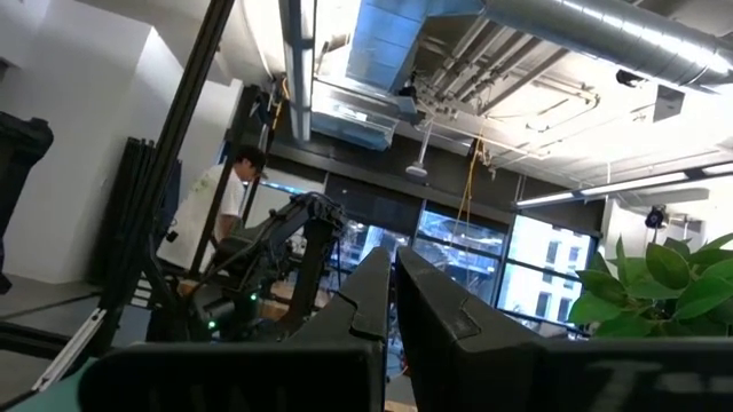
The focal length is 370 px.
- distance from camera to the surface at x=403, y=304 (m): 0.09
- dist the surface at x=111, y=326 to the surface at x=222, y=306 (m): 0.41
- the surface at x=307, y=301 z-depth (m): 0.74
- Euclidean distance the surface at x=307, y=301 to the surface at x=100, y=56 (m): 4.11
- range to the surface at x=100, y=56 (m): 3.60
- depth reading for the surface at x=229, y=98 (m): 4.64
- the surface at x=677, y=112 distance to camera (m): 2.80
